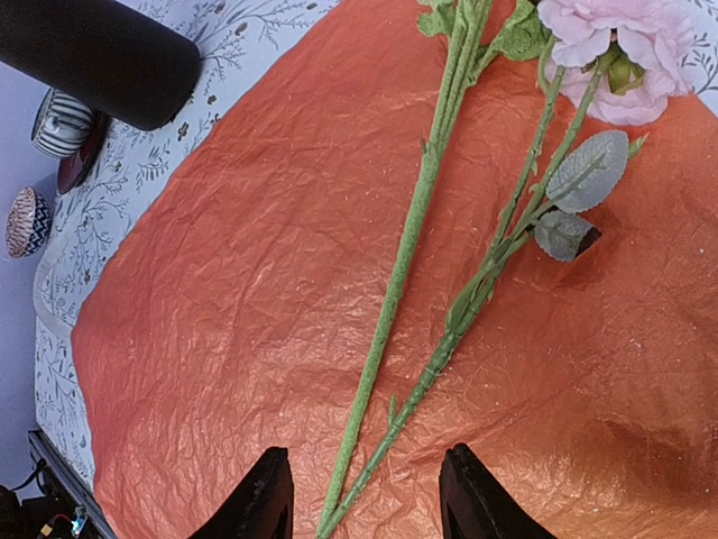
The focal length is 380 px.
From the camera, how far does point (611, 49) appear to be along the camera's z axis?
108 mm

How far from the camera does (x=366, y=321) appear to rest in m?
0.180

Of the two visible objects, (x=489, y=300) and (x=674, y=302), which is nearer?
(x=674, y=302)

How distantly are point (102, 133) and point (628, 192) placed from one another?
53.0 cm

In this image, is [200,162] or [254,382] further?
[200,162]

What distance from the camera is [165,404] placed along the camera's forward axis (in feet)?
0.805

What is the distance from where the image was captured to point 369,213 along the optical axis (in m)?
0.189

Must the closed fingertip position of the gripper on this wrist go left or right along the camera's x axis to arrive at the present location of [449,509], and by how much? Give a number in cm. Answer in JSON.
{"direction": "right", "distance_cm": 2.3}

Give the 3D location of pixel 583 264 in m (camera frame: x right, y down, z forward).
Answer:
(0.088, -0.001, 0.134)

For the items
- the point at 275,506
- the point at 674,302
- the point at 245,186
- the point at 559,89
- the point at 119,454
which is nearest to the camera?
the point at 275,506

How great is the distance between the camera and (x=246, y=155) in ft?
0.792

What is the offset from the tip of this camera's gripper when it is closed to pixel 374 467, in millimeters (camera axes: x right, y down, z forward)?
(5, 41, 69)

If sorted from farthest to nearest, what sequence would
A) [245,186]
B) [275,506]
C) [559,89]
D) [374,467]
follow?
[245,186] → [374,467] → [559,89] → [275,506]

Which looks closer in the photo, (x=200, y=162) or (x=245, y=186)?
(x=245, y=186)

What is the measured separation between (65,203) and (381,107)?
506 millimetres

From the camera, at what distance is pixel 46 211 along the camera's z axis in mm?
449

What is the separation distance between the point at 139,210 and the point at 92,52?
0.149m

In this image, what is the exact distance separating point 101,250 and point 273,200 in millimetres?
252

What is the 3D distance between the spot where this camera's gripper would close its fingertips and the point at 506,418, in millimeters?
72

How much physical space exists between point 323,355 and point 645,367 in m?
0.147

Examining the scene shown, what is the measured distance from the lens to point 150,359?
26.2 cm

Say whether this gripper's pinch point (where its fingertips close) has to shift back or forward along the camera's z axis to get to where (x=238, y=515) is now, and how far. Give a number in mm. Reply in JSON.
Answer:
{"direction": "back", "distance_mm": 33}

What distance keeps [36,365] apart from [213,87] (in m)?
0.520

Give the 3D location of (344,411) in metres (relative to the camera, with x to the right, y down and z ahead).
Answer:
(-0.008, 0.070, 0.178)

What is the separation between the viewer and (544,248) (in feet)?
0.430

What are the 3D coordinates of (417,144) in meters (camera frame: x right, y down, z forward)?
(0.028, -0.061, 0.181)

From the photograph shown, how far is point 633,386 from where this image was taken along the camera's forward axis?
0.361 ft
